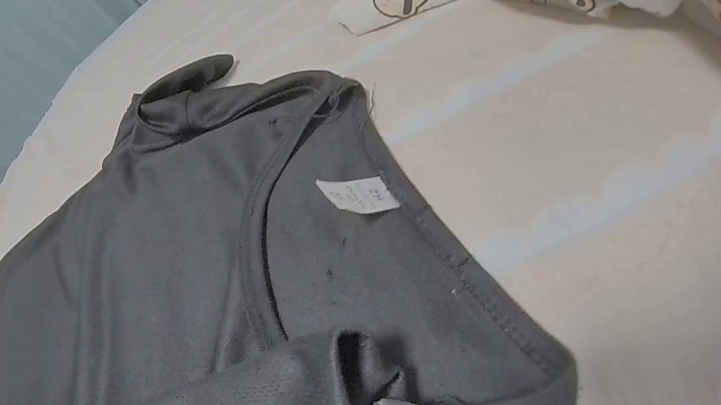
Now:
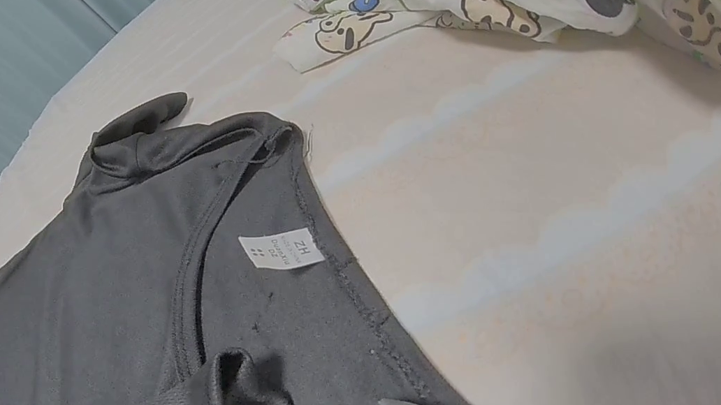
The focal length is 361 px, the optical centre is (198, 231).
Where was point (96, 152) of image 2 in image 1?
[143, 109]
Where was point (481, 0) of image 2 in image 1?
out of view
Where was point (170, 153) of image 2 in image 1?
[221, 110]
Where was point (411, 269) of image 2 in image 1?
[486, 215]
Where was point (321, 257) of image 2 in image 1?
[395, 203]
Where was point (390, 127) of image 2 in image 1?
[454, 86]
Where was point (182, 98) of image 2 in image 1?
[229, 59]
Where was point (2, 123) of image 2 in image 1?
[23, 95]
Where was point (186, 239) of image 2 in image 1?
[247, 191]
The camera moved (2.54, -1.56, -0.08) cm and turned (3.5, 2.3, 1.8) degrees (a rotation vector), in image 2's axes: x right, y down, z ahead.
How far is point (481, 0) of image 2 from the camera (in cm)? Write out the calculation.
Match in image 1: out of view, so can't triangulate
Depth ≈ 11.5 cm
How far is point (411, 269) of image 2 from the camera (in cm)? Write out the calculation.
Match in image 1: (486, 215)
Lens distortion: too large to triangulate
Depth ≈ 11.6 cm
